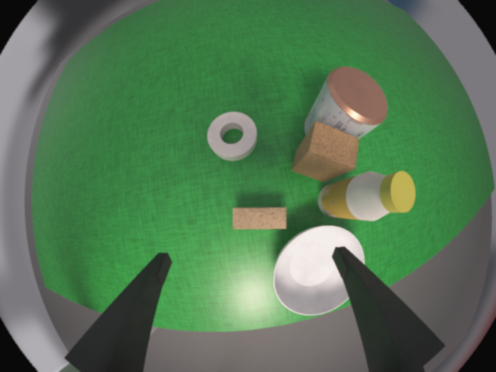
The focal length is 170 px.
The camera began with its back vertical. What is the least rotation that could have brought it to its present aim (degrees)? ~82 deg
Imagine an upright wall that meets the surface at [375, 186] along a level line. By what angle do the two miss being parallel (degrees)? ~20 deg
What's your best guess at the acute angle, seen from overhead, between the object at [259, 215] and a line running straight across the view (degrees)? ~0 deg
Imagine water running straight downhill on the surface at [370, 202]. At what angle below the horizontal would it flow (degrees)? ~70 deg
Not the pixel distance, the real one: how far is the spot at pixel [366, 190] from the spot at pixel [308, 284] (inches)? ~6.3 inches
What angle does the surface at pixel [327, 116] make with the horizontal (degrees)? ~90 deg
